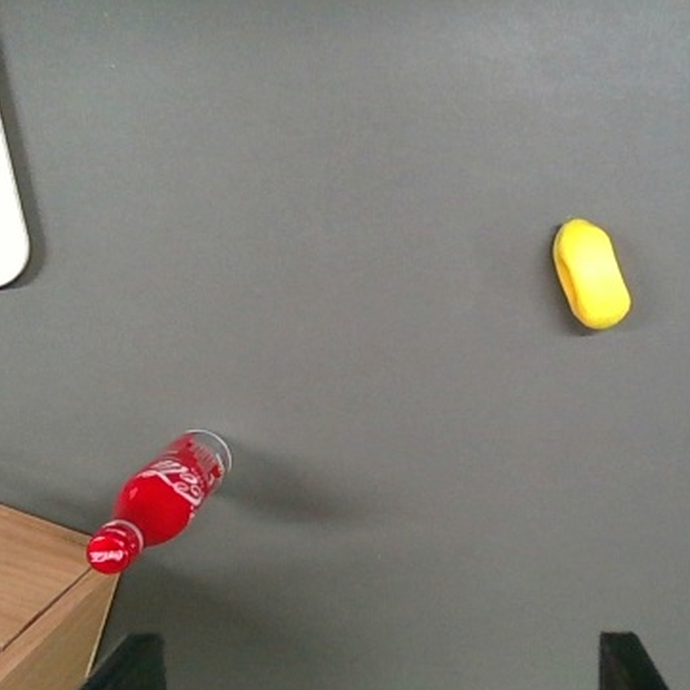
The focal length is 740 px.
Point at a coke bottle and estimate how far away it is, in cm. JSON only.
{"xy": [163, 497], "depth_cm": 51.0}
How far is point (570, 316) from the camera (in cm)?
60.1
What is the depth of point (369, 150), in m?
0.572
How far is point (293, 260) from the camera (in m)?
0.590
